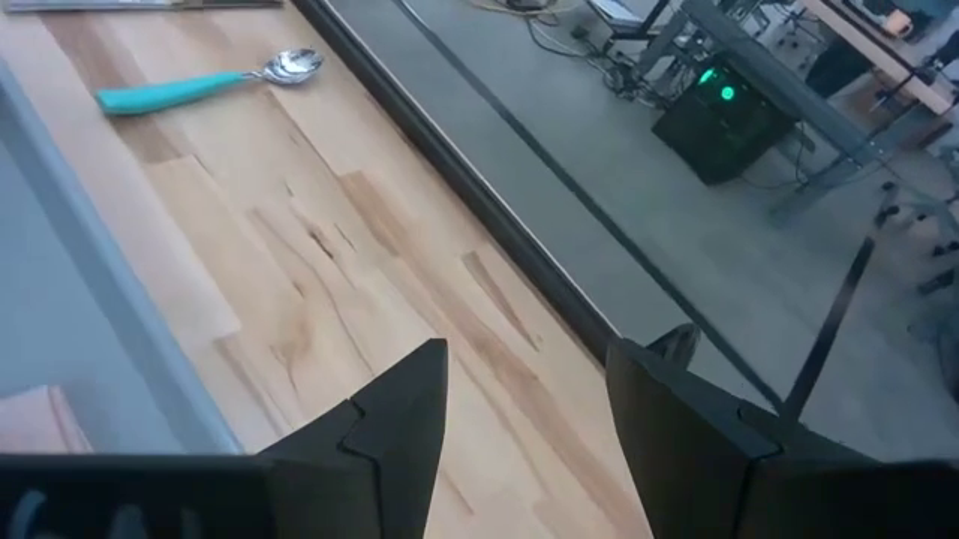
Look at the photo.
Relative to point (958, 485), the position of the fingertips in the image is higher.
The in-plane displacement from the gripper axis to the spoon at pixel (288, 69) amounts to 190mm left and 75mm up.
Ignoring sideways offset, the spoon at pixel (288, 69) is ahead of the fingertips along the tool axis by 392mm.
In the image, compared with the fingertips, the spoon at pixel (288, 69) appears higher.
